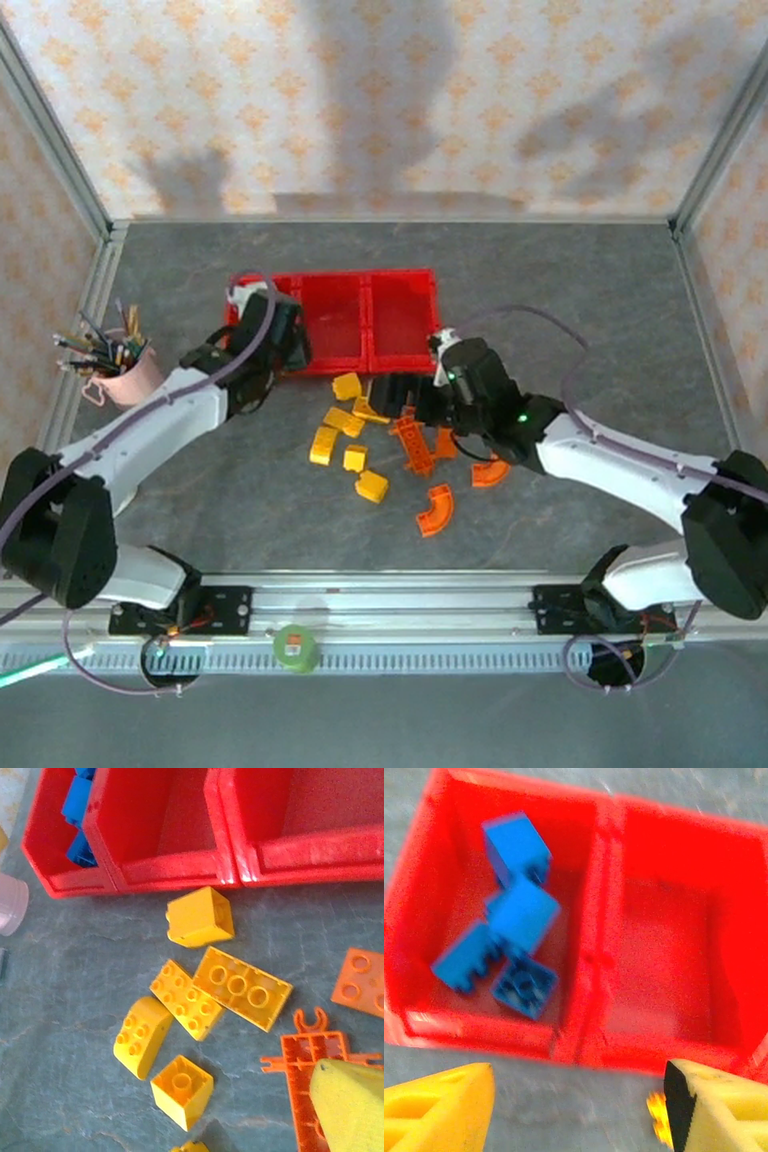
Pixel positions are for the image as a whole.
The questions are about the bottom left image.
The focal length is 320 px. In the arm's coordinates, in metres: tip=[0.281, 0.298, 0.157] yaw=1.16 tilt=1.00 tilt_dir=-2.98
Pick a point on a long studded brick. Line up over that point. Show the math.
Long studded brick: at (242, 987)
Going straight down, the gripper lands at: (287, 1068)
Offset right in the picture ~ -0.025 m
Offset up in the picture ~ 0.051 m
Picture right, in the arm's axes = (cos(yaw), sin(yaw)) = (cos(1.16), sin(1.16)) = (0.399, 0.917)
Picture up, in the arm's axes = (-sin(yaw), cos(yaw)) = (-0.917, 0.399)
Move = offset right * picture right + offset up * picture up = -0.025 * (0.399, 0.917) + 0.051 * (-0.917, 0.399) = (-0.057, -0.003) m
Goal = tip + move = (0.281, 0.298) + (-0.057, -0.003) = (0.224, 0.295) m
Length of the move = sqrt((-0.057)**2 + (-0.003)**2) = 0.057 m
Lined up before the move (within 0.02 m)? 0.057 >= 0.02, so no
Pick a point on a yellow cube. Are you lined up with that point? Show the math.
Yellow cube: at (199, 917)
Going straight down, the gripper lands at: (287, 1068)
Offset right in the picture ~ -0.044 m
Offset up in the picture ~ 0.103 m
Picture right, in the arm's axes = (cos(yaw), sin(yaw)) = (cos(1.16), sin(1.16)) = (0.399, 0.917)
Picture up, in the arm's axes = (-sin(yaw), cos(yaw)) = (-0.917, 0.399)
Move = offset right * picture right + offset up * picture up = -0.044 * (0.399, 0.917) + 0.103 * (-0.917, 0.399) = (-0.112, 0.001) m
Goal = tip + move = (0.281, 0.298) + (-0.112, 0.001) = (0.169, 0.299) m
Length of the move = sqrt((-0.112)**2 + 0.001**2) = 0.112 m
Lined up (within 0.02 m)? 0.112 >= 0.02, so no
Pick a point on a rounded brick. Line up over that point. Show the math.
Rounded brick: at (142, 1035)
Going straight down, the gripper lands at: (287, 1068)
Offset right in the picture ~ -0.108 m
Offset up in the picture ~ 0.025 m
Picture right, in the arm's axes = (cos(yaw), sin(yaw)) = (cos(1.16), sin(1.16)) = (0.399, 0.917)
Picture up, in the arm's axes = (-sin(yaw), cos(yaw)) = (-0.917, 0.399)
Move = offset right * picture right + offset up * picture up = -0.108 * (0.399, 0.917) + 0.025 * (-0.917, 0.399) = (-0.066, -0.089) m
Goal = tip + move = (0.281, 0.298) + (-0.066, -0.089) = (0.215, 0.209) m
Length of the move = sqrt((-0.066)**2 + (-0.089)**2) = 0.111 m
Lined up before the move (within 0.02 m)? 0.111 >= 0.02, so no
